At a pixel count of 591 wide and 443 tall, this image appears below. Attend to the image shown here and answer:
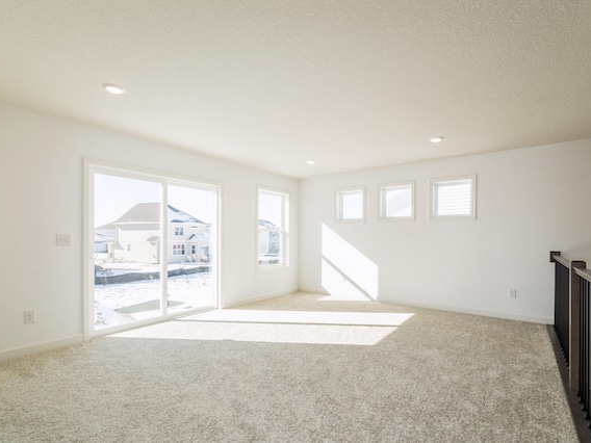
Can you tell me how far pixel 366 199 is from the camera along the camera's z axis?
6012mm

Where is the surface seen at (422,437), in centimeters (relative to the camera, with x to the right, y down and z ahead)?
(74, 126, 191)

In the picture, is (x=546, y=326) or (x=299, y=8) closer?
(x=299, y=8)

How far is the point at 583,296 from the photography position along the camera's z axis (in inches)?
85.7

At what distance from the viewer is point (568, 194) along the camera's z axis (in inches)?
163

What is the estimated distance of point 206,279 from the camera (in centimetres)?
525

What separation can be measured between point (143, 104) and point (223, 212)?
2400 mm

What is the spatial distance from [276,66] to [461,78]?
1.43 m

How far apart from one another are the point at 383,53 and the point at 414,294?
4.20 metres

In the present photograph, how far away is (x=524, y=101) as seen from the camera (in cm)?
291

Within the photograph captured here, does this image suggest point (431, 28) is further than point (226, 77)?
No

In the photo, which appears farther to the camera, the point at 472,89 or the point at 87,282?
the point at 87,282

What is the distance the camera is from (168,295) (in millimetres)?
4657

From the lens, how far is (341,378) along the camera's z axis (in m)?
2.71

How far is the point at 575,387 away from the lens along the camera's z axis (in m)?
2.36

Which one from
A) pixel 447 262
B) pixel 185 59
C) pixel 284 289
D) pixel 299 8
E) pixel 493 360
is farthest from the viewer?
pixel 284 289

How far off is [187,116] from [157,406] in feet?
8.63

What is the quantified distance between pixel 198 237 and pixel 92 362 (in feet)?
7.47

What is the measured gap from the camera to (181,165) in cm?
479

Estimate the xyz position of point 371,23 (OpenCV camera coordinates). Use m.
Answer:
(0.45, -1.15, 1.92)

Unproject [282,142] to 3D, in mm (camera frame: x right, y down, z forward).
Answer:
(-166, -1029, 4355)

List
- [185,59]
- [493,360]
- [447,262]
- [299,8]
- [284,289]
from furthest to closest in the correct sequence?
[284,289] → [447,262] → [493,360] → [185,59] → [299,8]

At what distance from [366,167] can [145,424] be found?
494 cm
